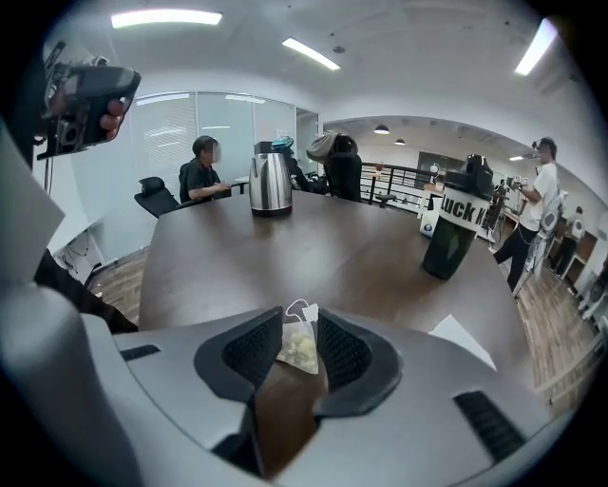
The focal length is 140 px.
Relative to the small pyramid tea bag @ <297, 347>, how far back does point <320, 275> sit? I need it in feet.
0.4 ft, approximately.

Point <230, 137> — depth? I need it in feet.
Around 7.1 ft.

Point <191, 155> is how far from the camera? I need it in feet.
Estimated at 6.1 ft.

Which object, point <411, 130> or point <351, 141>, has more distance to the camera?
Point <411, 130>, I'd say.

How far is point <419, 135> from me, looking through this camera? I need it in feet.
It's roughly 11.5 ft from the lens.

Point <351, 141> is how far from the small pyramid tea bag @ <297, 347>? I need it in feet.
Just about 4.1 ft.

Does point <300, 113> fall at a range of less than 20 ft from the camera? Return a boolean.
True

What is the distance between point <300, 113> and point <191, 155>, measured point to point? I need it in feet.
I get 9.2 ft.

